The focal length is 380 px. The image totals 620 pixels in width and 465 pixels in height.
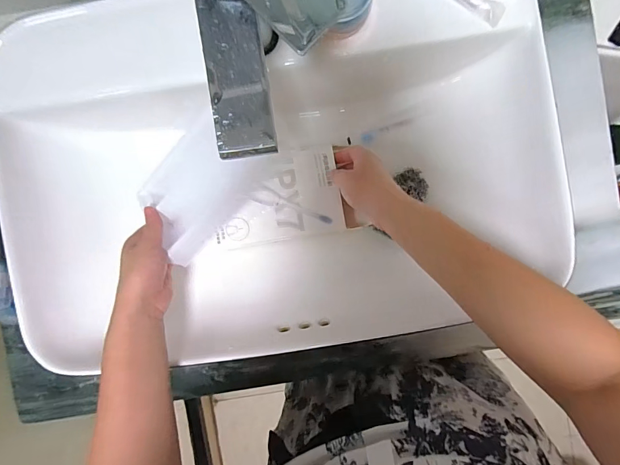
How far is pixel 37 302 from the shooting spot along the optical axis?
1.440ft

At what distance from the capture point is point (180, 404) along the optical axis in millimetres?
1315

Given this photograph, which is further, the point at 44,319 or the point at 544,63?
the point at 44,319

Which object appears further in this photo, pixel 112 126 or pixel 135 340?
pixel 112 126

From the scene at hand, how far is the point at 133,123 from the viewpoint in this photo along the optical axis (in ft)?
1.69

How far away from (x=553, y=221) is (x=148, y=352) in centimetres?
43.8

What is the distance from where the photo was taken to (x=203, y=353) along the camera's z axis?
0.43 metres

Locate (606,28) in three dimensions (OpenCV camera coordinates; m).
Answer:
(0.451, -0.309, 0.573)

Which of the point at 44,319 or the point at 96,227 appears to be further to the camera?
the point at 96,227

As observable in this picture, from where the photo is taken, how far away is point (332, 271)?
478 mm

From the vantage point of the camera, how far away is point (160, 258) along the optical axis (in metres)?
0.41

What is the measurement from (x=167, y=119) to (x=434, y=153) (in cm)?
35.7

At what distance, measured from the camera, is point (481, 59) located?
430 mm

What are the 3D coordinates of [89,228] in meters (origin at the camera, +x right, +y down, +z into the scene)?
(-0.271, -0.004, 0.488)

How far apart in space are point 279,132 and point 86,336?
1.113 feet

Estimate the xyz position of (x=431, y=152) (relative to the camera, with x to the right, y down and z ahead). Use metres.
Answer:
(0.155, -0.101, 0.483)

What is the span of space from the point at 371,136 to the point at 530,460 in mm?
399

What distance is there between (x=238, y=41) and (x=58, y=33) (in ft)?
0.96

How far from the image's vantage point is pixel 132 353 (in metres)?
0.36

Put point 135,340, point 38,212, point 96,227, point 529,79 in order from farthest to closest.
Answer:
1. point 96,227
2. point 38,212
3. point 529,79
4. point 135,340

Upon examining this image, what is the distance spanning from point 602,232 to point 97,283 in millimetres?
636

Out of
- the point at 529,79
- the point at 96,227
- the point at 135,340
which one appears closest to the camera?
the point at 135,340

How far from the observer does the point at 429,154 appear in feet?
1.59
